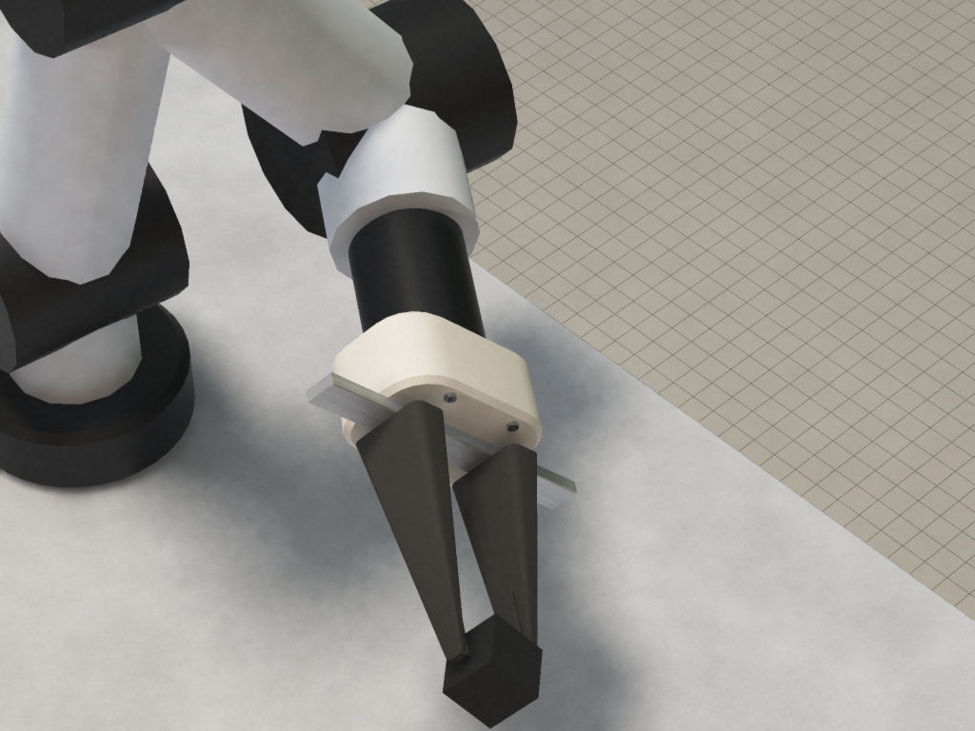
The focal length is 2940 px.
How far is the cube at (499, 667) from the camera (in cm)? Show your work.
Actual size ~ 3.4 cm
Opposite edges: (467, 710), (524, 636)
Apparent size = sqrt((524 - 467)**2 + (710 - 636)**2) = 93 px
Distance from the camera = focal length * actual size / apparent size = 2940 * 3.4 / 93 = 107.5 cm
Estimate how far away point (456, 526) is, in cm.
129.3
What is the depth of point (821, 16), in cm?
256.2
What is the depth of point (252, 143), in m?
1.221
